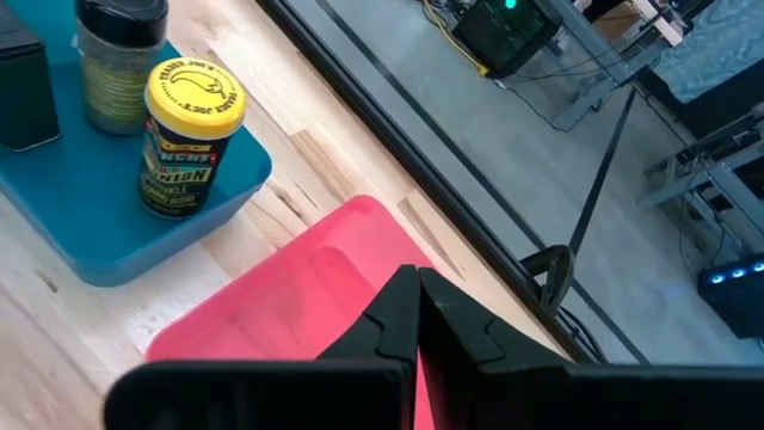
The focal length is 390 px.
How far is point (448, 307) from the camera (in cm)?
7.8
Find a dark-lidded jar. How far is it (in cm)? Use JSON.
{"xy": [123, 24], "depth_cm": 21.4}
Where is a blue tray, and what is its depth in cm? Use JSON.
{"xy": [69, 179], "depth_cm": 25.6}
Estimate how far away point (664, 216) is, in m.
3.066
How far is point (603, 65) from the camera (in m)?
2.439
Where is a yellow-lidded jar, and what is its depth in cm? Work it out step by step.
Position in the image: (195, 93)
Edges: (145, 135), (228, 141)
Apparent span = sqrt((228 - 145)**2 + (141 - 135)**2) = 83 px
Physical span ~ 4.6 cm
Depth = focal length * physical span / apparent span = 390 * 4.6 / 83 = 21.6 cm
